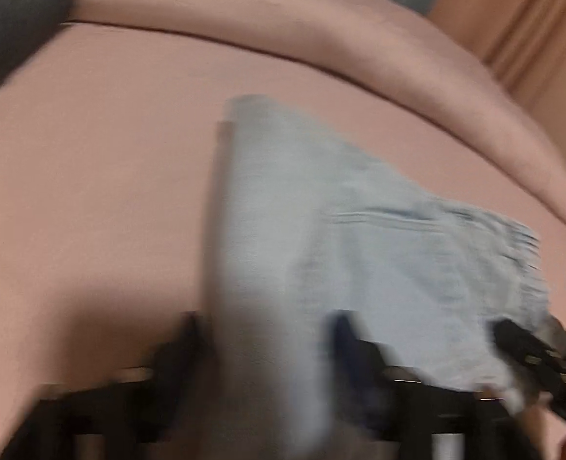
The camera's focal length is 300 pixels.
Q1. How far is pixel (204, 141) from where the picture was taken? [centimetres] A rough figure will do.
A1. 18

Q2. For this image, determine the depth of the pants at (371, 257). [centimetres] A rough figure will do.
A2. 14

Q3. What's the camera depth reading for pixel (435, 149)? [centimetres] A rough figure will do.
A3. 31

